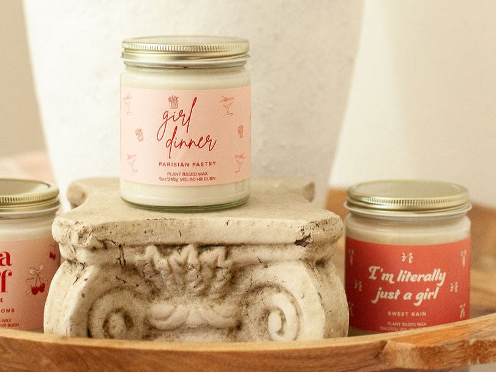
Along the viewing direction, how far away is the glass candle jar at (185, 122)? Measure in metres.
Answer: 0.676 m
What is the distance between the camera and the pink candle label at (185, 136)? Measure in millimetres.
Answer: 676 mm
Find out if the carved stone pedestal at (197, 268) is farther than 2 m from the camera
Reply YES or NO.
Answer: NO
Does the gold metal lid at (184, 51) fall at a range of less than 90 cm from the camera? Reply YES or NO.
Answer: YES
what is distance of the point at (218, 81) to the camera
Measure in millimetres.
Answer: 684 mm
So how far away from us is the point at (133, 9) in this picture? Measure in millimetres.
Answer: 807 mm
